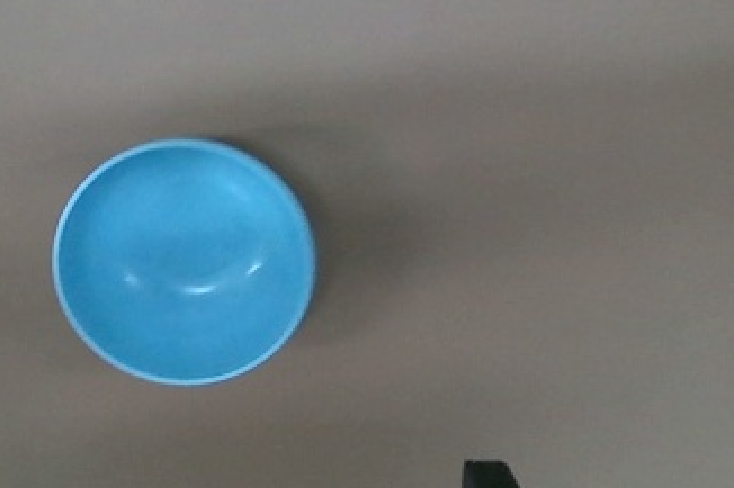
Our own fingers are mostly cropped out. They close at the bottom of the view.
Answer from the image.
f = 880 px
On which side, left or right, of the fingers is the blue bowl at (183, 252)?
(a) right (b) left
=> (b) left
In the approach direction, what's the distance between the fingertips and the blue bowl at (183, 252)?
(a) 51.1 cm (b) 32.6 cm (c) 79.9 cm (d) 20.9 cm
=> (b) 32.6 cm
